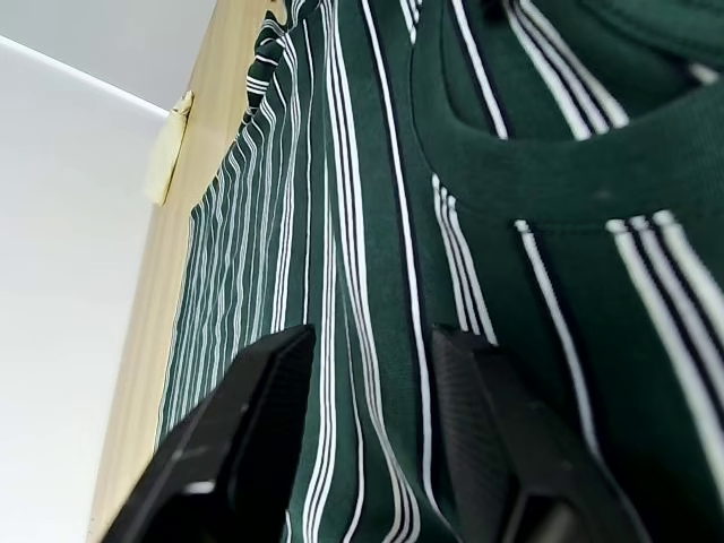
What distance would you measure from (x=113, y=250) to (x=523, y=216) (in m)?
0.794

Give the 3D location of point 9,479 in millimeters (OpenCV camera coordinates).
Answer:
(-522, 271, 483)

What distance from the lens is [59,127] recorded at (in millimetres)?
670

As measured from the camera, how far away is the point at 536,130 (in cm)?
9.2

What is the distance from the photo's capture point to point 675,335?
62mm

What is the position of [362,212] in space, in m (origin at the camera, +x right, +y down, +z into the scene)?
(-0.002, -0.034, 0.144)

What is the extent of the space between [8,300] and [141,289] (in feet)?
0.611

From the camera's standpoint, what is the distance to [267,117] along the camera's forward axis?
11.33 inches

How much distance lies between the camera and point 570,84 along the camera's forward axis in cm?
8.9

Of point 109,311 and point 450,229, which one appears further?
point 109,311

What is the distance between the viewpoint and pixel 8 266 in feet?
1.829

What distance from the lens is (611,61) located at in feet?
0.268

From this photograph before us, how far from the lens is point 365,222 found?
5.55 inches

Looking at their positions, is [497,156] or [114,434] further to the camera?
[114,434]

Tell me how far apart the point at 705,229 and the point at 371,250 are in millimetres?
94

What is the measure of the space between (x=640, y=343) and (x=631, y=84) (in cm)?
6.0

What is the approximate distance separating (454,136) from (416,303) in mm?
56

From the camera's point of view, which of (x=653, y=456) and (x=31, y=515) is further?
(x=31, y=515)

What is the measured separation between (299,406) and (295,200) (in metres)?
0.163

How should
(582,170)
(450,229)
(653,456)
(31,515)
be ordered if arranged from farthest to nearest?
(31,515)
(450,229)
(582,170)
(653,456)

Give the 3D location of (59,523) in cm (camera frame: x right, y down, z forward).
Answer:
(-46.9, 34.9, 50.8)

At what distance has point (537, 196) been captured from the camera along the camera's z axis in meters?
0.090

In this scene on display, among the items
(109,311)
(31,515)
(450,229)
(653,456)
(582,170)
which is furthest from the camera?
(109,311)
